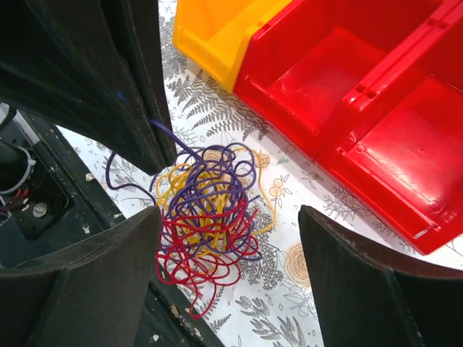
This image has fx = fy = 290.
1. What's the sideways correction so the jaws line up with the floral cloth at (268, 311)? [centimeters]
3.5 to the right
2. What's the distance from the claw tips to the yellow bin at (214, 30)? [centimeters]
32.1
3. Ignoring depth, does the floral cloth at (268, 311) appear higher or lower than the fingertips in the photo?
lower
